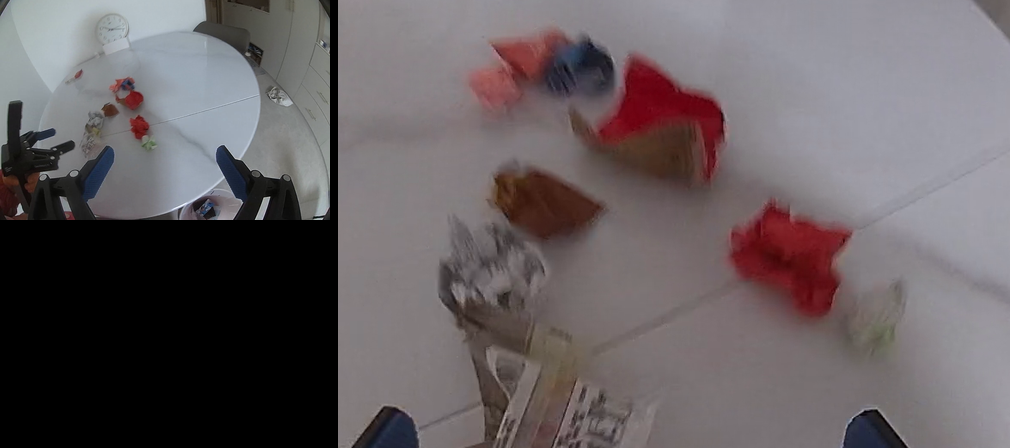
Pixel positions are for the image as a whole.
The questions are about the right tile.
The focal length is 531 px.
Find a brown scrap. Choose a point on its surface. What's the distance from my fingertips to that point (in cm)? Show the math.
Where the fingertips would meet: pixel (628, 414), depth ≈ 13.1 cm
Brown scrap: pixel (545, 204), depth ≈ 30.5 cm
Ahead = object depth - fingertip depth = 30.5 - 13.1 = 17.4 cm
Right of the fingertips ≈ -4.8 cm
Down from the fingertips ≈ -7.7 cm
Total distance = √(ahead² + right² + down²) = √(17.4² + (-4.8)² + (-7.7)²) = 19.6 cm
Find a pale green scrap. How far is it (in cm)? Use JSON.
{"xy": [876, 316], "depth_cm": 26.5}
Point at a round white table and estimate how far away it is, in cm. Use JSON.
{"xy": [812, 0], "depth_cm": 47.4}
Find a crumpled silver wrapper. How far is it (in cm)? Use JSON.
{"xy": [494, 275], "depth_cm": 25.1}
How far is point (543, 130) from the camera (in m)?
0.36
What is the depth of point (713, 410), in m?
0.26
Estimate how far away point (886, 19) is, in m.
0.47
